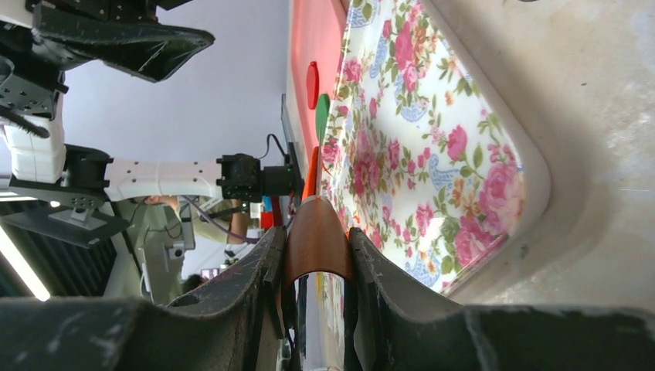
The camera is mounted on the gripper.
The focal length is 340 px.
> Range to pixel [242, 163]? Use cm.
64.3 cm.
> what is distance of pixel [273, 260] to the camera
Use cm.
10.2 cm.
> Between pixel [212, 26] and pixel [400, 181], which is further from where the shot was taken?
Pixel [212, 26].
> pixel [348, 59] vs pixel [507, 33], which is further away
Pixel [348, 59].
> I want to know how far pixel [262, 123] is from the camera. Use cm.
94.5 cm.
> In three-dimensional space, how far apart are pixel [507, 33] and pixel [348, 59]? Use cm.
17.2 cm.
